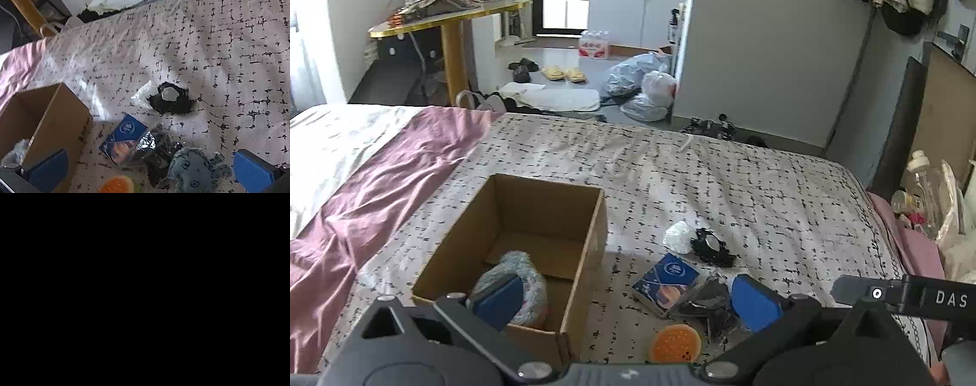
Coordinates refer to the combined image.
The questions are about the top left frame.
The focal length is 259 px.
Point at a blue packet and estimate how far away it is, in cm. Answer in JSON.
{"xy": [124, 137], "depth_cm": 36.9}
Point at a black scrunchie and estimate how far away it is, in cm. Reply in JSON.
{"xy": [172, 99], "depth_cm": 39.0}
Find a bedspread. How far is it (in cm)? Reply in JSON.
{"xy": [281, 50], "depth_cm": 38.3}
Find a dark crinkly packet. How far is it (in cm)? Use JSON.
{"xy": [159, 153], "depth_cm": 31.3}
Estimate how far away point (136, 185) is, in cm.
31.5
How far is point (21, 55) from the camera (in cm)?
85.1
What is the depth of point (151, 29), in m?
0.590
